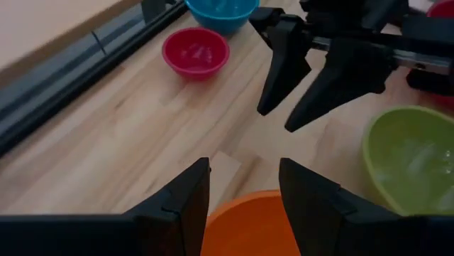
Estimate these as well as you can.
> In which lateral direction, left or right, does the blue bowl located at (218, 21) sit relative to the gripper?
left
> Where is the pink bowl located at (196, 50) relative to my fingertips, in my own frame, in mm? Number only. Count right and up and forward as positive.
-75, 50, 372
> How far does the hand need to go straight ahead to be even with the blue bowl located at (218, 21), in mm? Number only.
383
